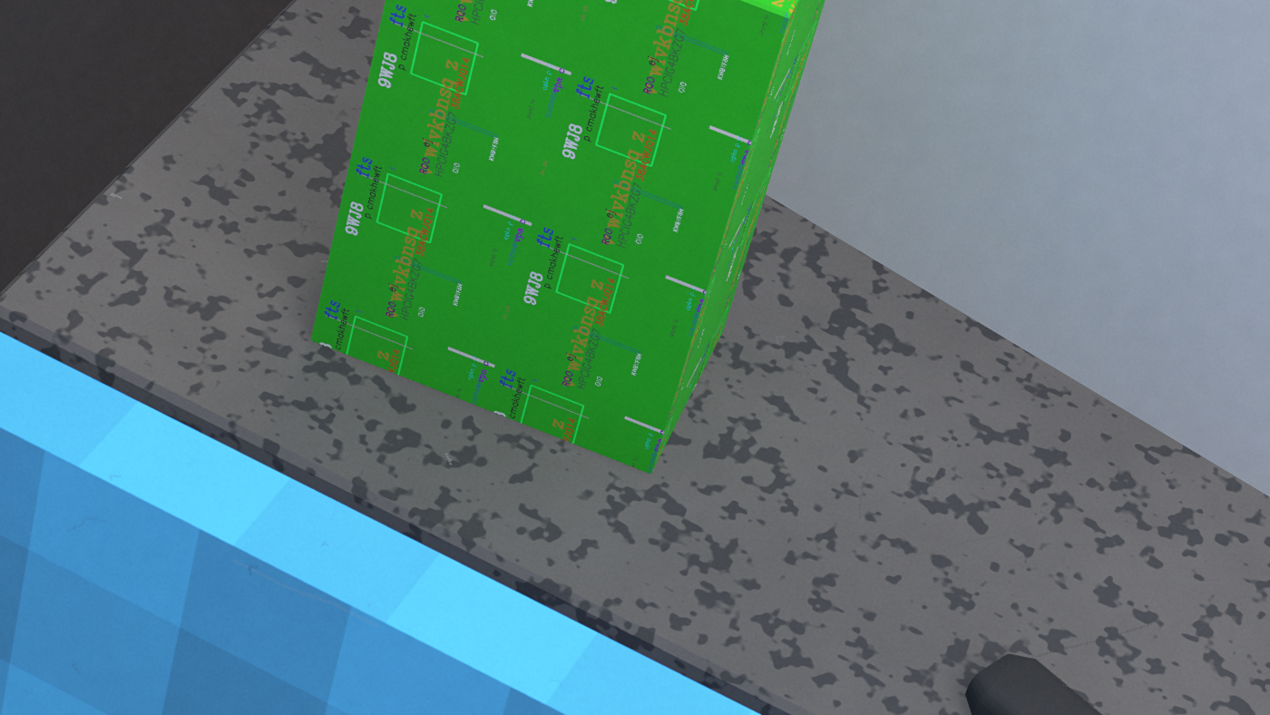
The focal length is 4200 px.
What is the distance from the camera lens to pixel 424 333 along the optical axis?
1.11 metres

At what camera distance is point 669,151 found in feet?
3.43

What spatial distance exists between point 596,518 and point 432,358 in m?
0.06

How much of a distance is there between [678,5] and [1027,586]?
0.20m

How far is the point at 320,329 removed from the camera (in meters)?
1.12

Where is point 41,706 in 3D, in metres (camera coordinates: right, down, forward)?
(-0.106, 0.062, 0.747)

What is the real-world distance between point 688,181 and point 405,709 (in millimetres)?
362

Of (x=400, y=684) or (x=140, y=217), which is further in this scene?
(x=140, y=217)

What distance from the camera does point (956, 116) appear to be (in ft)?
3.79

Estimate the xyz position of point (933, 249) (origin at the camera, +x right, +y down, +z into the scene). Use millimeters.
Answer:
(84, -31, 1184)

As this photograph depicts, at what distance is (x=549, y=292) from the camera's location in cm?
108.5

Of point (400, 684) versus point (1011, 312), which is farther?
point (1011, 312)

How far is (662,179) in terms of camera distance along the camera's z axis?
41.38 inches

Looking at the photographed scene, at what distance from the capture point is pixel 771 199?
120.8 cm

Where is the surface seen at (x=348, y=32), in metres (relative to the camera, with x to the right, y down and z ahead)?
(-0.083, -0.095, 1.223)

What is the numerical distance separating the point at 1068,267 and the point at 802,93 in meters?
0.09

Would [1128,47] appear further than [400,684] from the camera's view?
Yes

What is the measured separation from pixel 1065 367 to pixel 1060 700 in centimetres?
14.1

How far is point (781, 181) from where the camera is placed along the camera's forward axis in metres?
1.20

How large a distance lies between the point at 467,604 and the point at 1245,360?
48.1 cm

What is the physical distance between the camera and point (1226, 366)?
45.10 inches
